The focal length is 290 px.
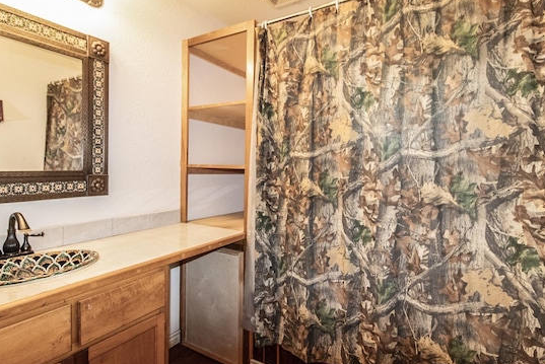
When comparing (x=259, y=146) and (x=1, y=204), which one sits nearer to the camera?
(x=1, y=204)

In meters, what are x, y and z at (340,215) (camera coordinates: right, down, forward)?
(0.35, 0.17, 1.51)

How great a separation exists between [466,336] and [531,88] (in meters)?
1.03

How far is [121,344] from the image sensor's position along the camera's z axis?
1.13 metres

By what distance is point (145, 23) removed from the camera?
5.76 ft

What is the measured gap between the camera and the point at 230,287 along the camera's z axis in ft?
5.97

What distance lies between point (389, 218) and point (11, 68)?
1771 mm

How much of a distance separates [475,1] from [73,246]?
6.88 feet

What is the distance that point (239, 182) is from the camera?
267 centimetres

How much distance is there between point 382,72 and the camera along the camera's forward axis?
1373mm

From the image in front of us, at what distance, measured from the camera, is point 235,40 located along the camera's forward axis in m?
1.88

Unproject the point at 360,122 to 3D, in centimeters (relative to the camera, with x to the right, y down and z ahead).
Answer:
(43, -29, 143)

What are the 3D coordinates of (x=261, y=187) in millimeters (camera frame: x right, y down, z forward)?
(-67, 28, 1709)

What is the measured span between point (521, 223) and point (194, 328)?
193 cm

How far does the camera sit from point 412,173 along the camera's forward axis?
1.33 meters

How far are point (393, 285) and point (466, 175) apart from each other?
58 cm

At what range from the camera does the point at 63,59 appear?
4.47 ft

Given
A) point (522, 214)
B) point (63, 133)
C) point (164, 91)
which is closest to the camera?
point (522, 214)

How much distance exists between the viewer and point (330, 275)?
1543 mm

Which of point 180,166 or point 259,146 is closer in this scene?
point 259,146

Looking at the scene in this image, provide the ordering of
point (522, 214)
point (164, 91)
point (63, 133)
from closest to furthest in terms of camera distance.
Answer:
point (522, 214), point (63, 133), point (164, 91)

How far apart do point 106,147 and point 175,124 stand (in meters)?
0.55
